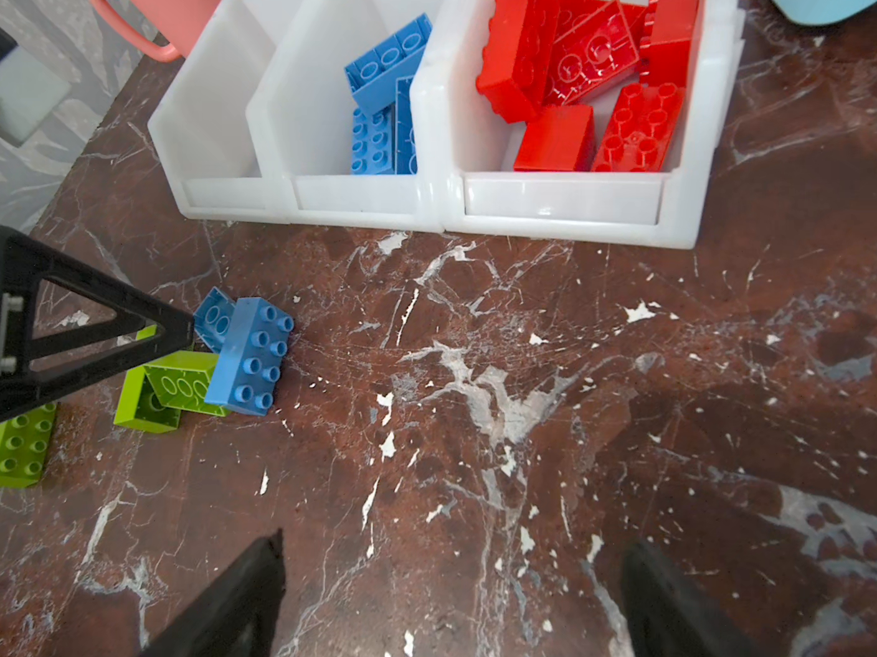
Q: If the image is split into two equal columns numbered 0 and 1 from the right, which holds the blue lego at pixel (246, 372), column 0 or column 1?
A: Column 1.
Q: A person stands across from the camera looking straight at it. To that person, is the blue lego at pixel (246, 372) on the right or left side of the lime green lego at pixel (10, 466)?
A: Left.
